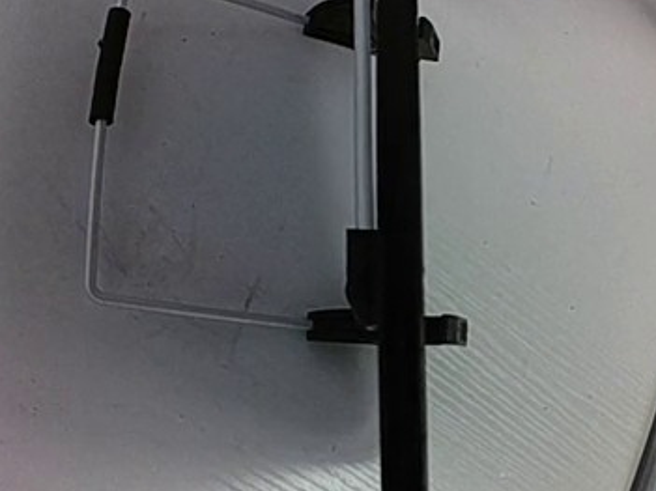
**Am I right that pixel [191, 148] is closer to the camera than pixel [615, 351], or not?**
yes

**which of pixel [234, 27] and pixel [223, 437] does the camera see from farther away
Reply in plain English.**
Comparing how far pixel [234, 27] and pixel [223, 437] are from the camera, the farther is pixel [234, 27].

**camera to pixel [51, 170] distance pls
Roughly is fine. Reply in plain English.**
Measured from the camera, pixel [51, 170] is 25 centimeters away.

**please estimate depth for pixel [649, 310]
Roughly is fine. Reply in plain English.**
The distance from the camera to pixel [649, 310] comes out to 38 centimeters.

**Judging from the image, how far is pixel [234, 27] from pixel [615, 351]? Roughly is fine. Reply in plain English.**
The real-world distance between pixel [234, 27] and pixel [615, 351] is approximately 29 centimeters.

